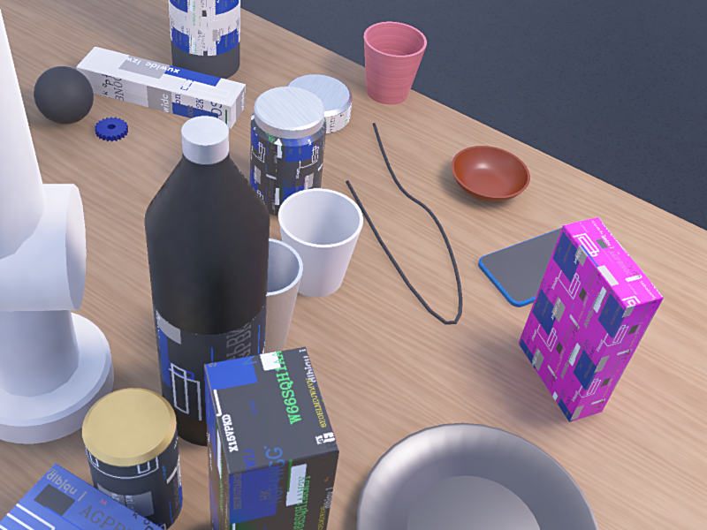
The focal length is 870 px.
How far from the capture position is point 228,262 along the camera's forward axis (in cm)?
59.6

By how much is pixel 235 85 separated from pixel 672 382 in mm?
603

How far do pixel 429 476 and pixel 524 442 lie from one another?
90 millimetres

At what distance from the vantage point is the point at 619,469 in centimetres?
78.4

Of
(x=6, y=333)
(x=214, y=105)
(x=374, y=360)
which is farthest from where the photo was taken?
(x=214, y=105)

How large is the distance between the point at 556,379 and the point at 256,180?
374mm

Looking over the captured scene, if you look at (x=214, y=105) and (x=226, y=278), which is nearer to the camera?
(x=226, y=278)

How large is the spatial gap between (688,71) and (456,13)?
0.725 meters

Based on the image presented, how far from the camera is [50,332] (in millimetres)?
695

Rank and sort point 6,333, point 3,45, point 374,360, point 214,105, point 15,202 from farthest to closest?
point 214,105
point 374,360
point 6,333
point 15,202
point 3,45

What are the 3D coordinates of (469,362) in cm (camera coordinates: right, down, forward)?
(11.3, 9.5, 85.1)

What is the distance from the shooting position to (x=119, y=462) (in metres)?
0.607

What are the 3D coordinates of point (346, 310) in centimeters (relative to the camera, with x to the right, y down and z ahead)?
(-0.7, 4.6, 88.1)

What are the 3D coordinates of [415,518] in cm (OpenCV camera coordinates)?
(5.2, 21.1, 72.7)

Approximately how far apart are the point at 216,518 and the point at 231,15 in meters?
0.652

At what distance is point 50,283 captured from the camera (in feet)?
2.051

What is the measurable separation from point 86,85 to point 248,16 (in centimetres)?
31.6

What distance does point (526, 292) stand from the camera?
91.1cm

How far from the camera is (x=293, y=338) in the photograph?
0.850 metres

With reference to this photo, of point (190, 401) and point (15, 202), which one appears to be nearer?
point (15, 202)

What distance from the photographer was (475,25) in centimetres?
269.8

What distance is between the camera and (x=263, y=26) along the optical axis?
4.021 ft
